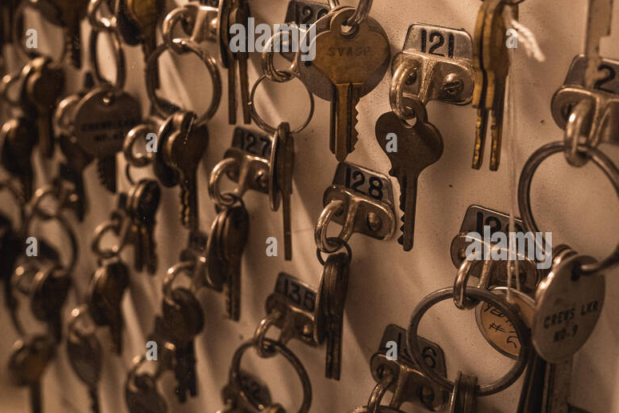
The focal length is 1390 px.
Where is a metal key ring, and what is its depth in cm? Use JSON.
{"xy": [487, 301], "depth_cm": 34.3}
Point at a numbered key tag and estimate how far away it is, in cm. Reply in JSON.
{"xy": [565, 307], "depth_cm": 32.5}
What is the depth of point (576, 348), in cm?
33.2
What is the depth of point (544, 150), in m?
0.333
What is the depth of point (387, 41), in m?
0.368
